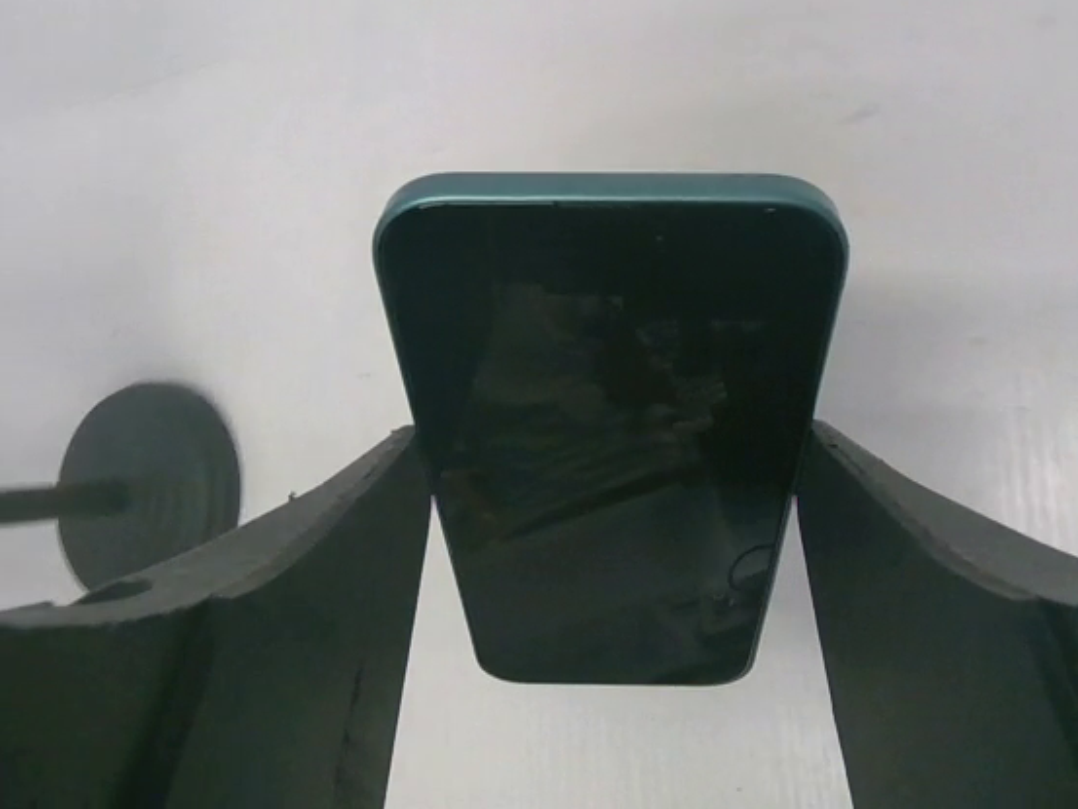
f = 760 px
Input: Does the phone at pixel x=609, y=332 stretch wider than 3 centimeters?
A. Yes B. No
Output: A.
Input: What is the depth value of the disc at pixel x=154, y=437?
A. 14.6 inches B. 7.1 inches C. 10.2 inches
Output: A.
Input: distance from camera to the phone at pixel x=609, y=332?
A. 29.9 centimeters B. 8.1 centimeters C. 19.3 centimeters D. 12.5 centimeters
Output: D.
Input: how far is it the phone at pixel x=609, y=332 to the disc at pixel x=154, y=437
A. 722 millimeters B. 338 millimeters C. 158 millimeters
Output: B.
